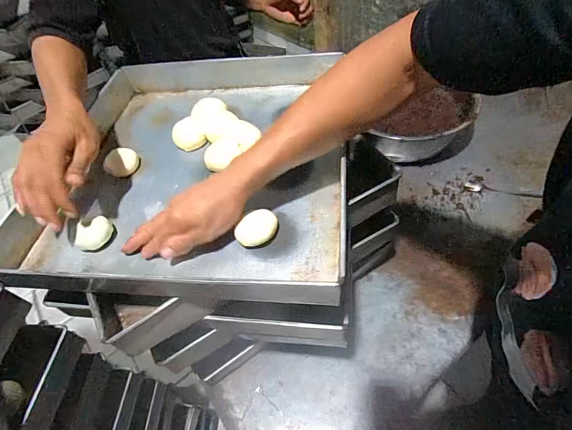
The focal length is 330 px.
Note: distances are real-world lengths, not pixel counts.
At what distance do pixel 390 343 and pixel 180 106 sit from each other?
595 mm

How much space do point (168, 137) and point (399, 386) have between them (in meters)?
0.587

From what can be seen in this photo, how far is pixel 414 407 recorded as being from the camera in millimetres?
537

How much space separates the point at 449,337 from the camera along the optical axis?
0.600m

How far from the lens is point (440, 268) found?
682 millimetres

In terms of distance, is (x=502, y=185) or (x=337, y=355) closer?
(x=337, y=355)

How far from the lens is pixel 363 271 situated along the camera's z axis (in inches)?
27.71

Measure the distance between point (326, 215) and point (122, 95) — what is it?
0.507 m

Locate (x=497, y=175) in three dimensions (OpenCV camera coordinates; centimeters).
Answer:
(52.3, -9.7, 81.3)

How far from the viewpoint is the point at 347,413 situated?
1.798ft

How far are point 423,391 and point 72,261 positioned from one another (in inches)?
23.06

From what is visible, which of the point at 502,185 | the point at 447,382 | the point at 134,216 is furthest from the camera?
the point at 502,185

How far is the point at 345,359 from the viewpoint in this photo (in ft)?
1.958

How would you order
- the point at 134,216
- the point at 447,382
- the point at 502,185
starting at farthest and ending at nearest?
the point at 502,185 → the point at 447,382 → the point at 134,216

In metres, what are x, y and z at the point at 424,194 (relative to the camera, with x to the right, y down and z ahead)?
(0.342, -0.052, 0.811)

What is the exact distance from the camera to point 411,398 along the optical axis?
1.798ft

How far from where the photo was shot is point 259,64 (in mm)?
615

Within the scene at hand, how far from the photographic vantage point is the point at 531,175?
2.602 ft

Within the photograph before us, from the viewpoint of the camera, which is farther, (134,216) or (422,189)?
(422,189)

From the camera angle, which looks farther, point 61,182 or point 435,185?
point 435,185

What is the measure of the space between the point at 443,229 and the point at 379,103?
1.588ft

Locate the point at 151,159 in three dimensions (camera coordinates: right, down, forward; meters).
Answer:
(-0.229, -0.094, 0.559)

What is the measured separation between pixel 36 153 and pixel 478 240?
2.591 feet
